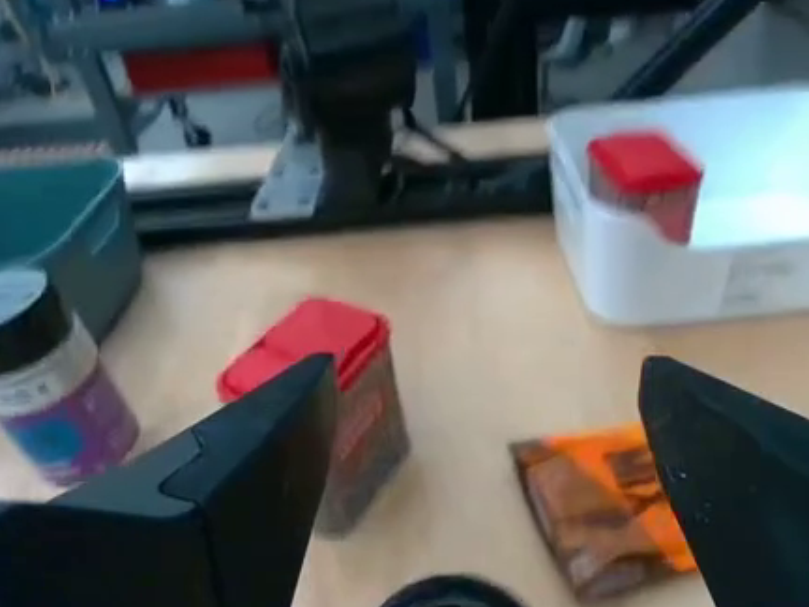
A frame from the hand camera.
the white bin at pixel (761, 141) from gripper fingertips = 387 mm
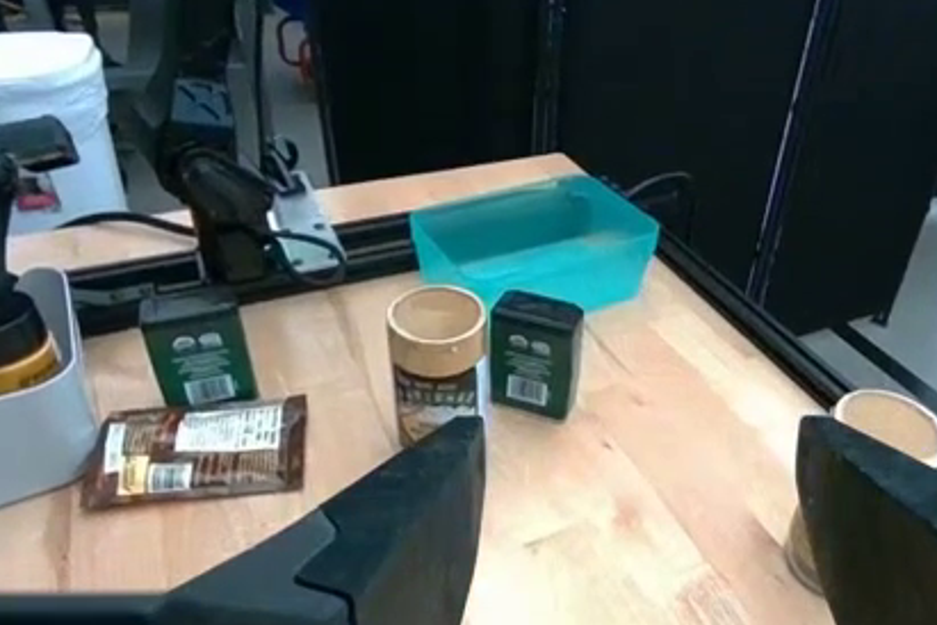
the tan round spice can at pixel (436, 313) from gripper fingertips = 344 mm
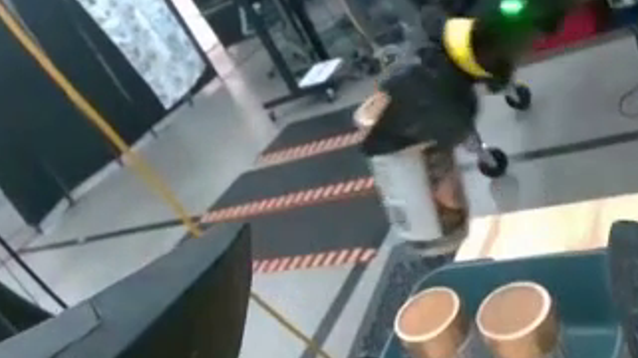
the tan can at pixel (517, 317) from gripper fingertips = 401 mm
